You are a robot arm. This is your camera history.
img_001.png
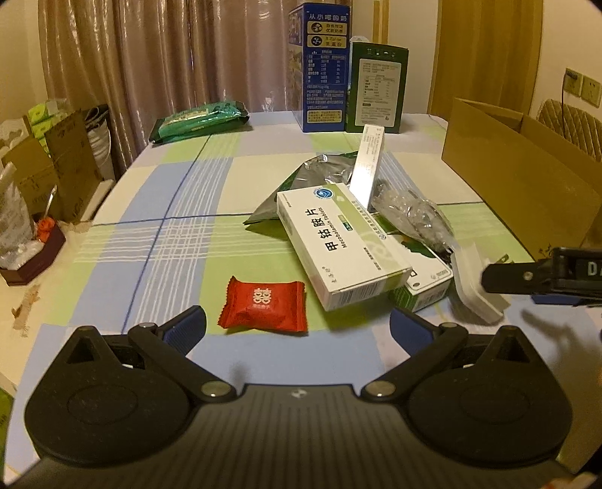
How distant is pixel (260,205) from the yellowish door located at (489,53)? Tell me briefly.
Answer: Roughly 89.2 cm in a straight line.
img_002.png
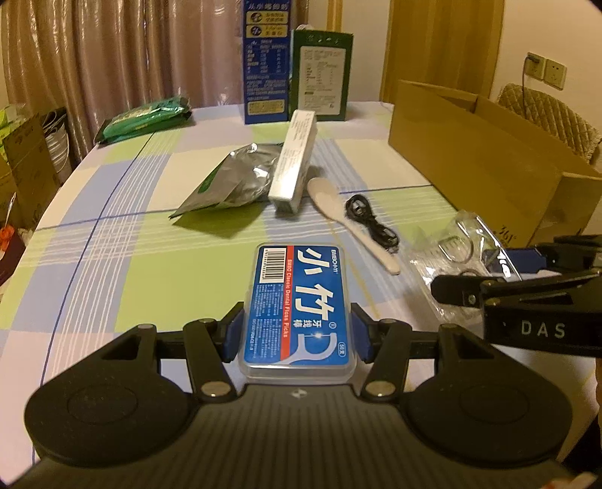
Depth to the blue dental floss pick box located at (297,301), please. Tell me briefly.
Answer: About 13.7 cm.
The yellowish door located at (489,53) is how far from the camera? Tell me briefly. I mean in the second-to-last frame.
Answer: Roughly 58.5 cm.
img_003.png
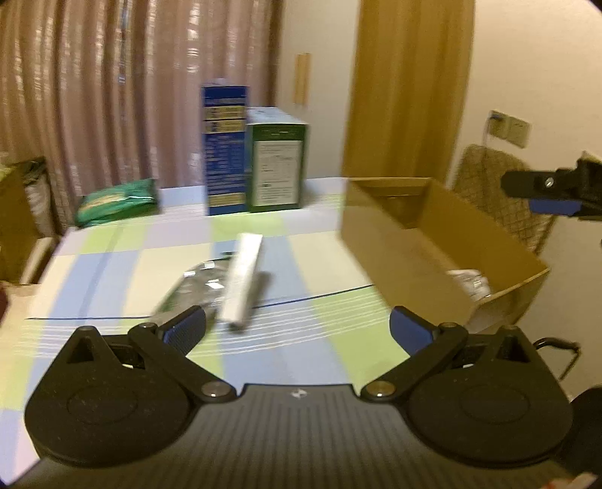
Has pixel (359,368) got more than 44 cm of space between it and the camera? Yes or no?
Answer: No
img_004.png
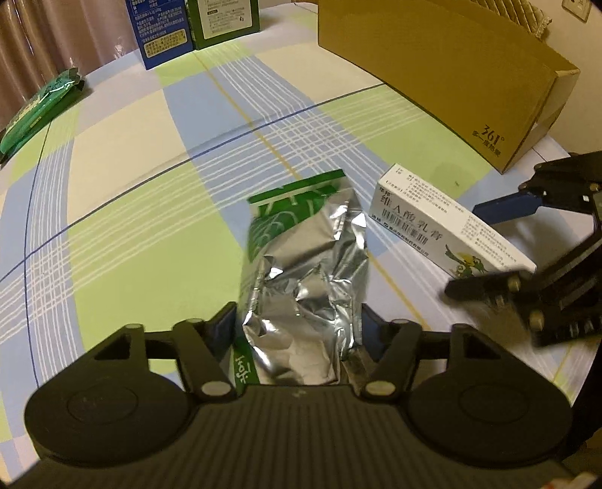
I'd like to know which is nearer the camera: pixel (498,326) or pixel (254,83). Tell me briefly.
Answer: Pixel (498,326) is in front.
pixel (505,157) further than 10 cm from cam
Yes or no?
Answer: Yes
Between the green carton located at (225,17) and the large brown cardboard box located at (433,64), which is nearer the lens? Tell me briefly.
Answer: The large brown cardboard box.
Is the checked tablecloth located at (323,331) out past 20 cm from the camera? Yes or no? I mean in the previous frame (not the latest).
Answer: Yes
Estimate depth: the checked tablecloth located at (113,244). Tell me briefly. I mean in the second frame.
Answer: Maybe 26.7 cm.
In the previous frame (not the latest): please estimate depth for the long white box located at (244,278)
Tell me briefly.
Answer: The camera is 36.2 cm from the long white box located at (244,278).
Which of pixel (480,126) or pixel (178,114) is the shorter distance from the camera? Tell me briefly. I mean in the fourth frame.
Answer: The nearer one is pixel (480,126).
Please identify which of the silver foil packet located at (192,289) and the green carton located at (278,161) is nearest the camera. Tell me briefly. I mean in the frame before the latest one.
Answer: It looks like the silver foil packet is nearer.
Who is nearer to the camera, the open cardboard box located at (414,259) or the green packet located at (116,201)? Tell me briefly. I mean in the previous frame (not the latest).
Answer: the open cardboard box
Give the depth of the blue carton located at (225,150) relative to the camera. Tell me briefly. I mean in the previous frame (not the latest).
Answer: Estimated at 53.4 cm.
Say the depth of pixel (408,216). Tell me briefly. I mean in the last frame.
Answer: The camera is 17.6 cm from pixel (408,216).
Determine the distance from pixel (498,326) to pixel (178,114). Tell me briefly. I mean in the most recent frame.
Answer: They're about 37.2 cm apart.
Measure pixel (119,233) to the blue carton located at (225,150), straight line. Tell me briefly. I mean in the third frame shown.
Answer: ~29.0 cm
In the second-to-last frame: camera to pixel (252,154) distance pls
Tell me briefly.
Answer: Somewhere near 55.1 cm.
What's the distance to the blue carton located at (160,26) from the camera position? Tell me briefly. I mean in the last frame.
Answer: Around 30.9 cm.
